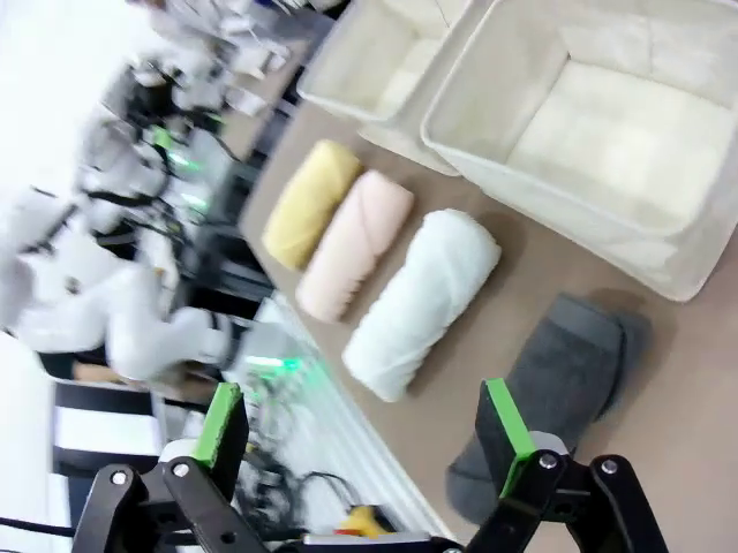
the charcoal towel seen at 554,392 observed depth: 28.7 cm
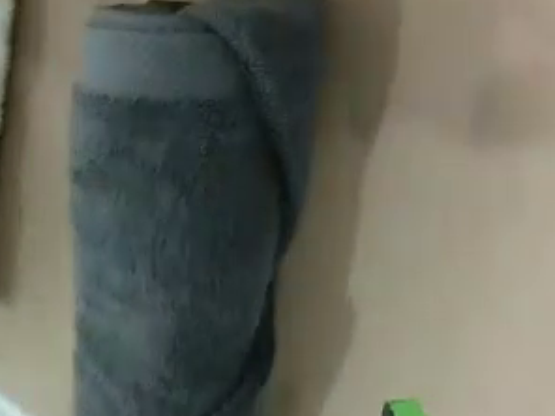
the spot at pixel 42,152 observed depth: 34.5 cm
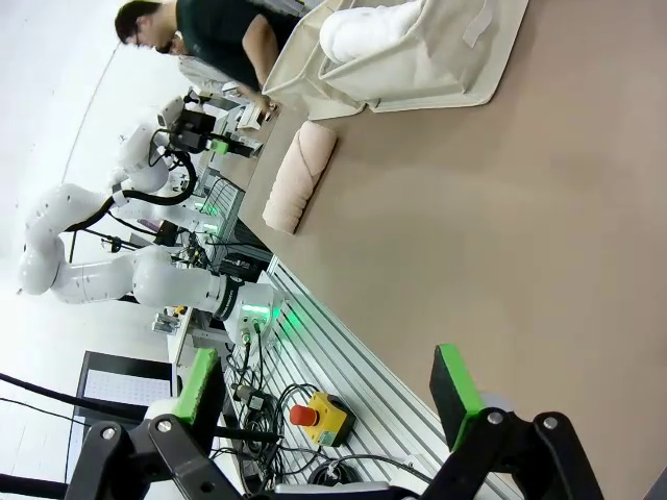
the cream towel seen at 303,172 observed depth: 68.9 cm
